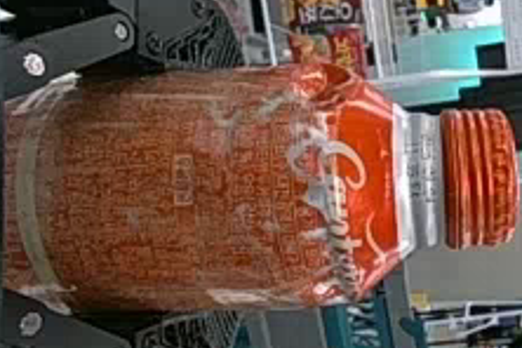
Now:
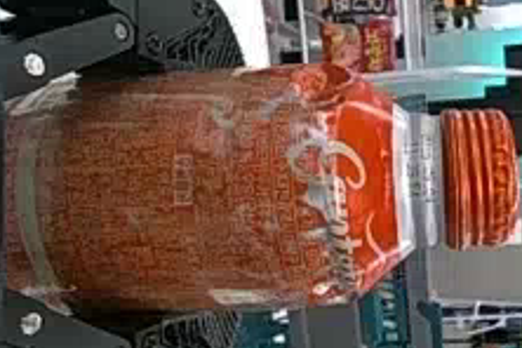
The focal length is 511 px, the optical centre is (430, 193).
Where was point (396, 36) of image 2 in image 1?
[366, 44]
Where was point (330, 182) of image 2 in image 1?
moved
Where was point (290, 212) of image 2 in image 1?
moved
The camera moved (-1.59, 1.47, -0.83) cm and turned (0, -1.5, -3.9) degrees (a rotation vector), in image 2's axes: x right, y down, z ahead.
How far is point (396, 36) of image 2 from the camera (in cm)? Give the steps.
Same point in image 1: (366, 44)
Lens distortion: small
With the camera's turn undone = (366, 44) rotated by (0, 1.5, 3.9) degrees = (390, 41)
Shift in x = 390 − 396 = -6 px, too small to triangulate
Estimated depth ≈ 154.5 cm
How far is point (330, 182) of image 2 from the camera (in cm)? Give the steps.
Same point in image 1: it moved, so can't triangulate
Estimated depth ≈ 12.5 cm
